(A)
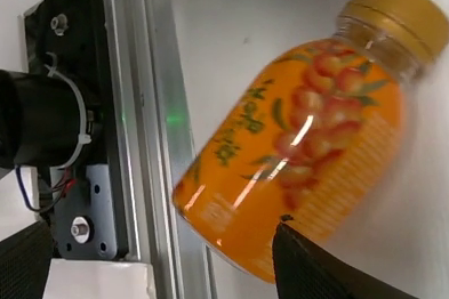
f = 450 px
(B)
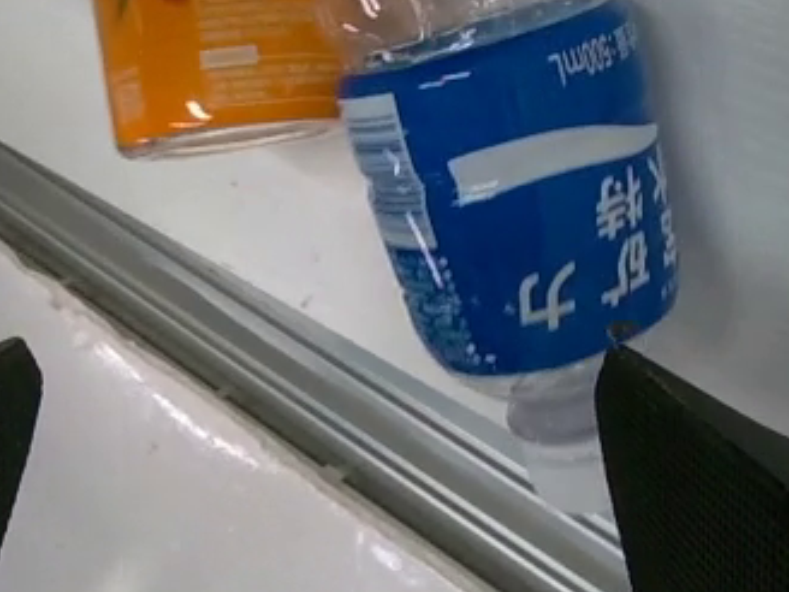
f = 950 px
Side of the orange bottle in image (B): left.
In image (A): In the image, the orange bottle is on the right.
